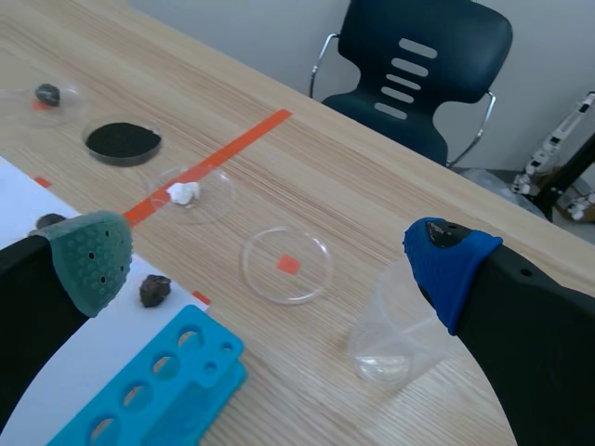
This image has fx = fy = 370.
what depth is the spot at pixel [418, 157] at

56 centimetres

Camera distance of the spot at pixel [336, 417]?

29 centimetres

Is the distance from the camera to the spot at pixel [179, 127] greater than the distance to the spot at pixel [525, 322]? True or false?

True

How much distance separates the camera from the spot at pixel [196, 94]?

54 centimetres

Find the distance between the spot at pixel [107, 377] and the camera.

27 centimetres

